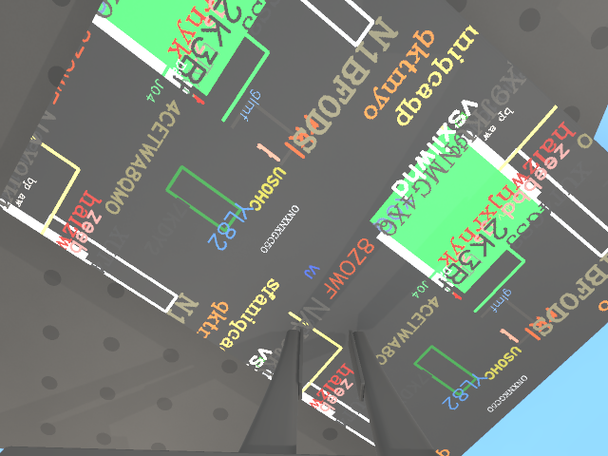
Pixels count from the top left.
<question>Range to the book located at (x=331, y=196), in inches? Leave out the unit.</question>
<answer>4.6</answer>
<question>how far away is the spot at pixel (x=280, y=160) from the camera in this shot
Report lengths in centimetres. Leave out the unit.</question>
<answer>11.4</answer>
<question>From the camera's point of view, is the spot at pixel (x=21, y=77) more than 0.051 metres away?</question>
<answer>yes</answer>
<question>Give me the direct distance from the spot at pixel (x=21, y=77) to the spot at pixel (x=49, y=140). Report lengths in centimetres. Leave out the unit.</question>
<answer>3.2</answer>
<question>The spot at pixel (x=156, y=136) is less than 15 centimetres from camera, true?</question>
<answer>yes</answer>
